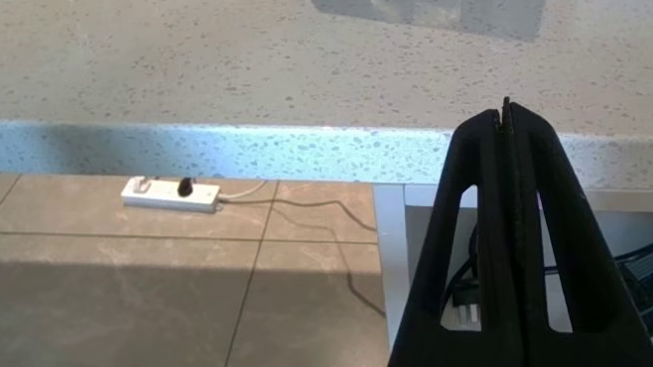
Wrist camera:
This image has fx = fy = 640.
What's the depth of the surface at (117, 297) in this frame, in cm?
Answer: 133.2
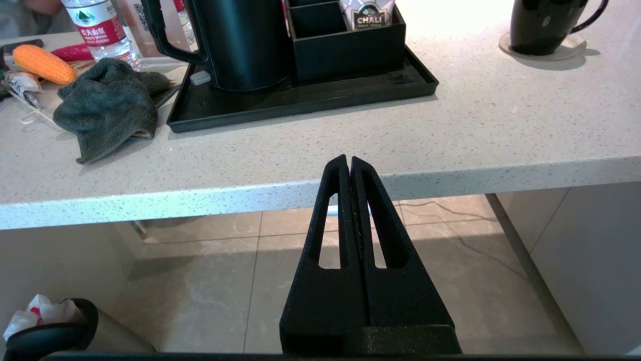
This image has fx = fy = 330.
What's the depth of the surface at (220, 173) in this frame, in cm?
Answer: 35.9
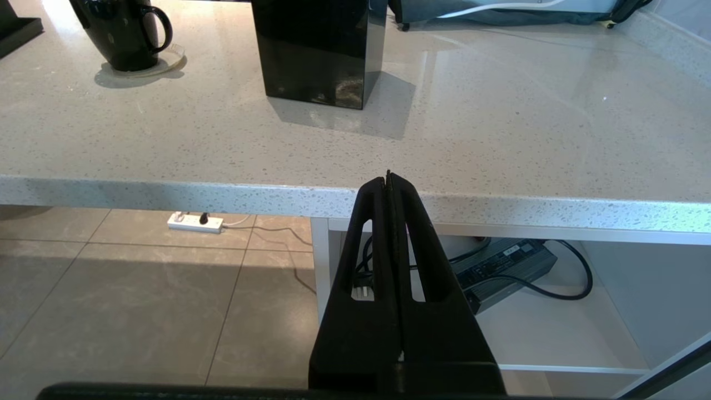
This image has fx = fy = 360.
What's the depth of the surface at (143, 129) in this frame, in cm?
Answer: 37.7
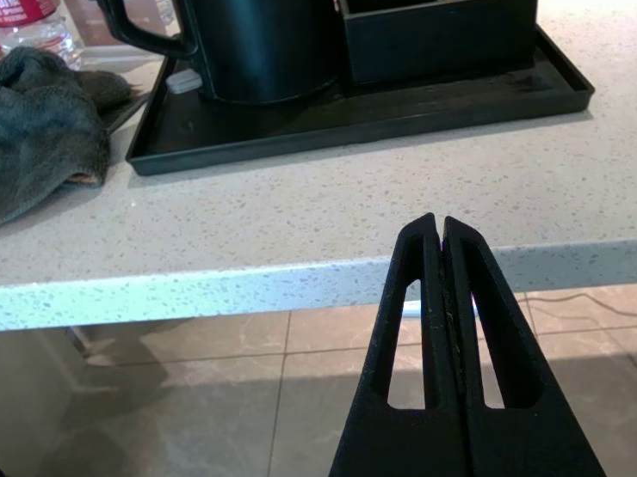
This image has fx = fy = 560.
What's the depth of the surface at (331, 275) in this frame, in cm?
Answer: 34.0
